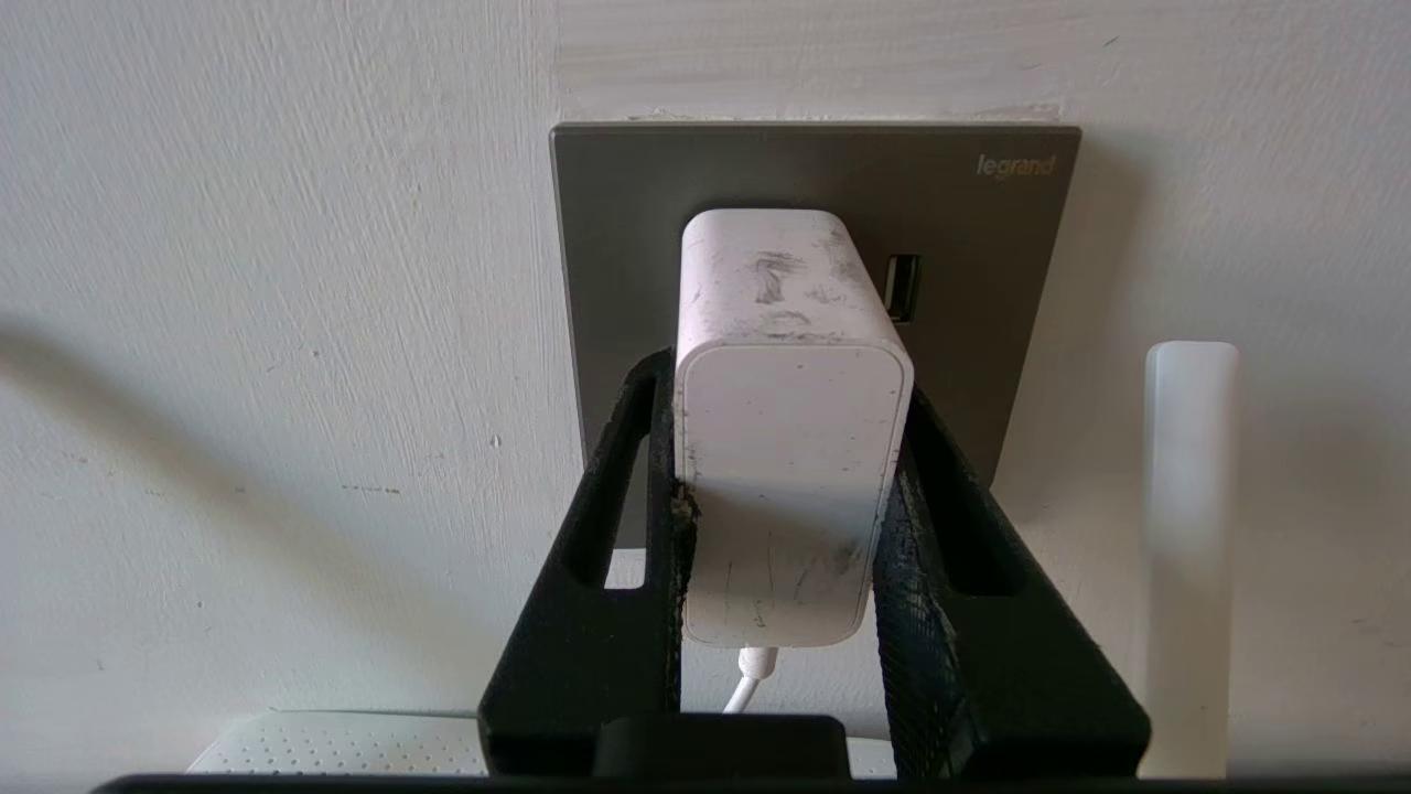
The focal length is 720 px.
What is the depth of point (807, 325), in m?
0.091
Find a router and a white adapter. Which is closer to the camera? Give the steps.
Router: pixel (331, 746), depth: about 19.0 cm
White adapter: pixel (792, 440), depth: about 9.6 cm
Comparison: 9.6 < 19.0
Closer to the camera: white adapter
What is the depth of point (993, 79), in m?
0.118
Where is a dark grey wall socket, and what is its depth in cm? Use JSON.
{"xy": [815, 175], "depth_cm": 11.8}
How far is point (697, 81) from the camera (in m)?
0.118
